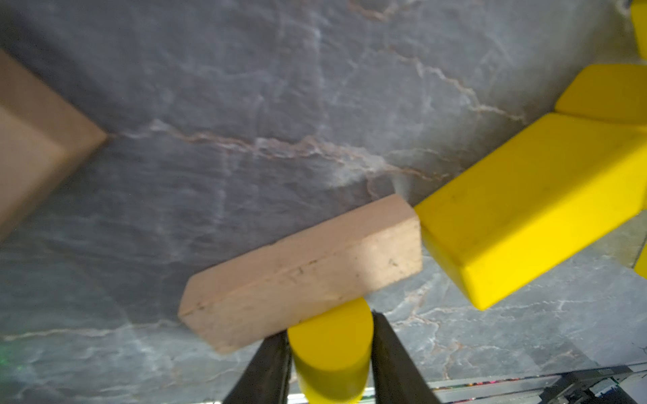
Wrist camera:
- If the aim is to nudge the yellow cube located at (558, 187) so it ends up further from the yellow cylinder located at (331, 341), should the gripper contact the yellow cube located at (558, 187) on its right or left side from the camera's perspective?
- left
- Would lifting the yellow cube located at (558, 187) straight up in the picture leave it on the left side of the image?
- no
